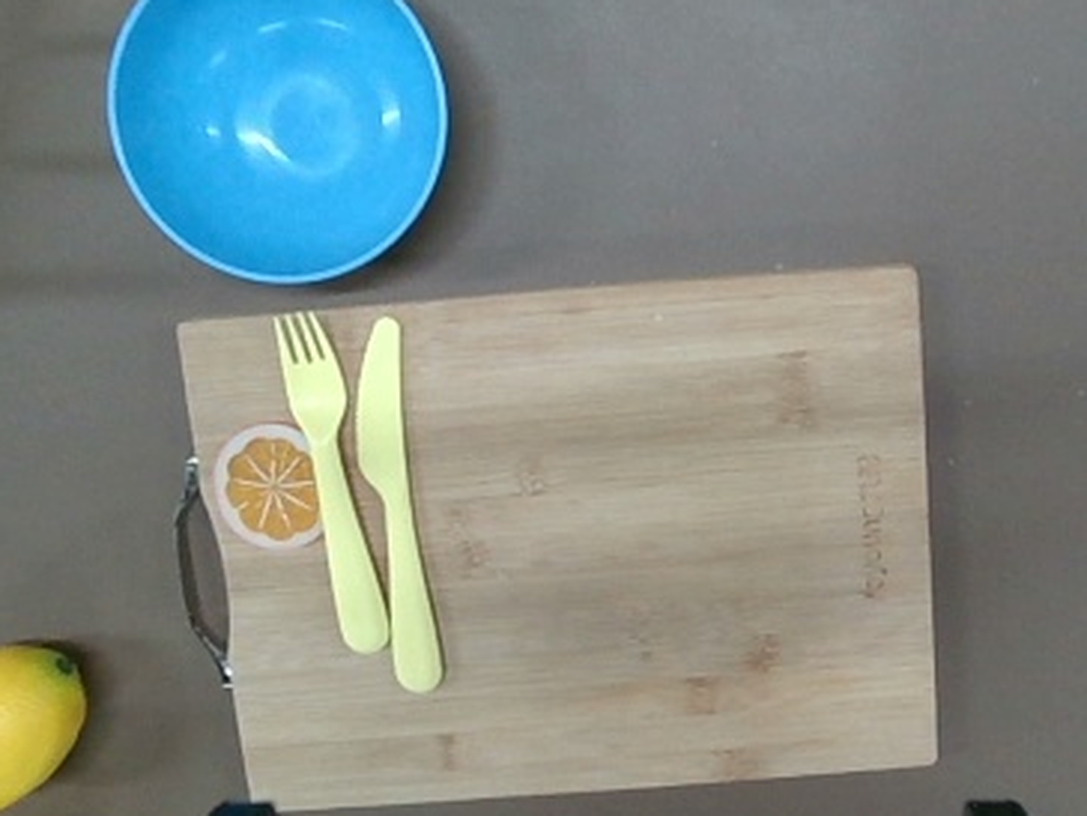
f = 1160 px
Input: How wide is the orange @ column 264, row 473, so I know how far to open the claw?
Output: about 46mm
